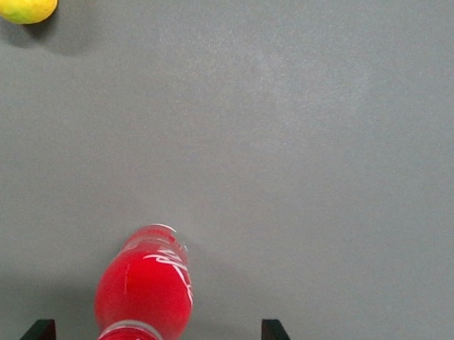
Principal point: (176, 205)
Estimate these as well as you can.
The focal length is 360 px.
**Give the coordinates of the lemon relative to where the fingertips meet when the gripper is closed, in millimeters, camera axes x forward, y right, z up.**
(84, -95, 190)

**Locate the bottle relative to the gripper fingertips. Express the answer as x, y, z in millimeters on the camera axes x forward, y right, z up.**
(-10, -3, 16)

